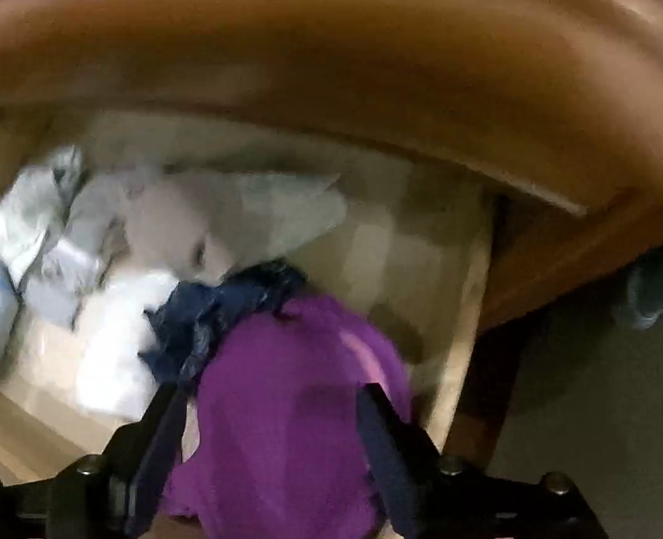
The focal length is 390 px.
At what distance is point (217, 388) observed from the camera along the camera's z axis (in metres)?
0.148

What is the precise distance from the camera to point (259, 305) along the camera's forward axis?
0.573ft

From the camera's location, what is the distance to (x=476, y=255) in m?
0.179

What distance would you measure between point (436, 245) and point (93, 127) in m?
0.295

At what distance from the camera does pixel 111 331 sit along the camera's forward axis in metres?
0.181

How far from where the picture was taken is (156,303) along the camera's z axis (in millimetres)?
187

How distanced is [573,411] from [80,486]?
32.6 cm

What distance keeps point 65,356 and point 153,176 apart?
0.143 m

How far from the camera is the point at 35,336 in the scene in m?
0.222

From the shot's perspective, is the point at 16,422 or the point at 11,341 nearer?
the point at 16,422

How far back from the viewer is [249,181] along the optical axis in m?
0.204

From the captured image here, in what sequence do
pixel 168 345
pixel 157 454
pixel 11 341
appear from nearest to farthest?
1. pixel 157 454
2. pixel 168 345
3. pixel 11 341

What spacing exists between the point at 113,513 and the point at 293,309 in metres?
0.124

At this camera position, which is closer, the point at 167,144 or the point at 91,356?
the point at 91,356

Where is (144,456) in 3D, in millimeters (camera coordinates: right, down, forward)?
(-42, 43, 73)

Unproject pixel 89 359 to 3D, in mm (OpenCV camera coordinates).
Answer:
(-133, 50, 180)

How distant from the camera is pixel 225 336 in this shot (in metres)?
0.165

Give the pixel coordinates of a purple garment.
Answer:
[289,455]
